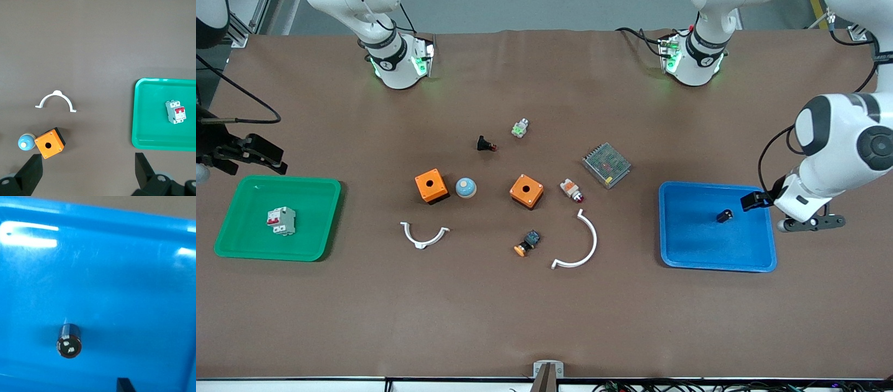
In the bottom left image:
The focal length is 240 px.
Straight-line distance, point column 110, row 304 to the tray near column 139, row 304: 3.9 centimeters.
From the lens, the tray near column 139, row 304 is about 33.2 centimeters away.
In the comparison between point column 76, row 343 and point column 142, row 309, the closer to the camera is point column 76, row 343.
